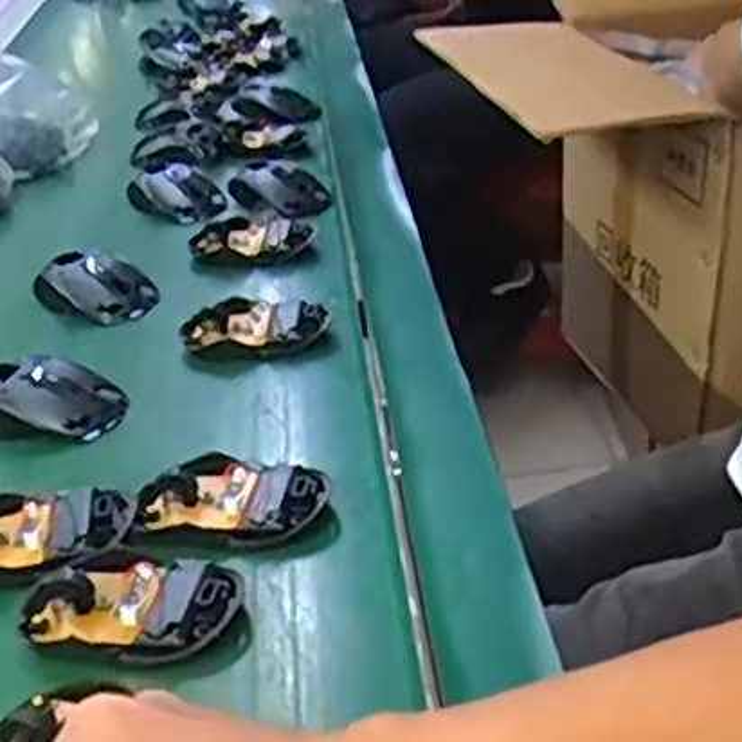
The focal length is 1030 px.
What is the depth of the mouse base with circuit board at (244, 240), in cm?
78.2
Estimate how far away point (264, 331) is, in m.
0.653
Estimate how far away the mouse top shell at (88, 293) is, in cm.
71.9
